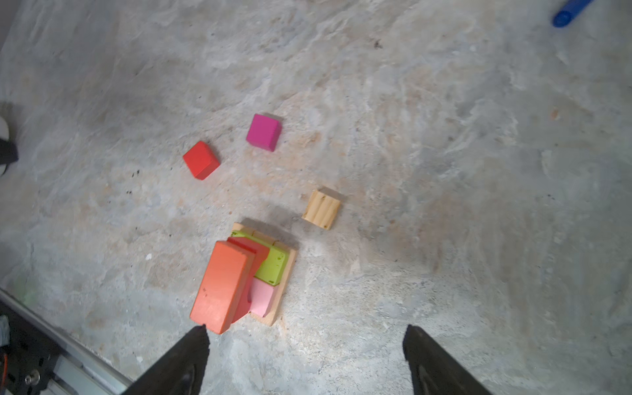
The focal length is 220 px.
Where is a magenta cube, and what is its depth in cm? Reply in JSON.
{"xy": [263, 132], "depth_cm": 24.1}
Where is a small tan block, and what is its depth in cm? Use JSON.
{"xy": [321, 209], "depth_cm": 22.2}
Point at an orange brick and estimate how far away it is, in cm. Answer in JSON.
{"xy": [224, 283], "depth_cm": 16.8}
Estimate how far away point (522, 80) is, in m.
0.210
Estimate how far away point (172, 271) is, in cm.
26.4
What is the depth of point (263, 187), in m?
0.252
